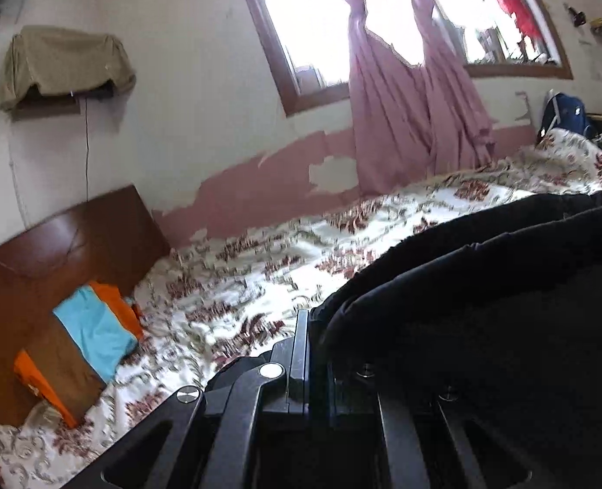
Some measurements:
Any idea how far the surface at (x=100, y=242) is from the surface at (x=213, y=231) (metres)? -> 0.59 metres
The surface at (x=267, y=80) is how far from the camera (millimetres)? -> 1032 millimetres
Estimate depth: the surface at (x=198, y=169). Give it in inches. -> 48 inches
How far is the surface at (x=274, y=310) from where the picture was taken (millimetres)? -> 499 millimetres
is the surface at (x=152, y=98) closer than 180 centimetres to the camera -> yes
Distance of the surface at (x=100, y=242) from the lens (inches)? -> 35 inches
